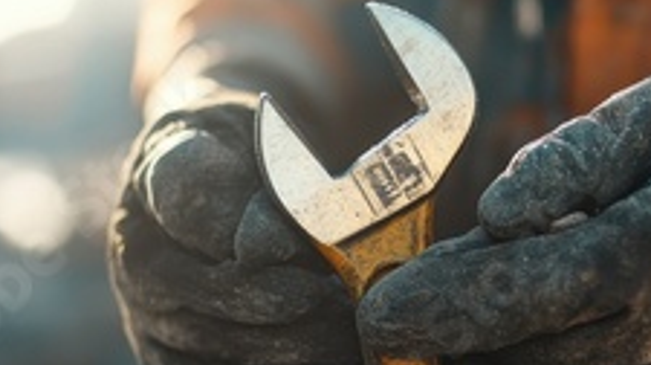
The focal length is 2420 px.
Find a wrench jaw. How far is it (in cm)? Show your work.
Position in the image: (392, 154)
Edges: (293, 218), (461, 59)
Apparent size = √((461 − 293)² + (218 − 59)²) = 231 px
Actual size ≈ 7.9 cm
Depth = focal length × actual size ÷ apparent size = 2420 × 7.9 ÷ 231 = 82.8 cm
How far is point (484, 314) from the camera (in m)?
0.767
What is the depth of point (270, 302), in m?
0.865
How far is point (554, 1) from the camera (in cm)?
98.8
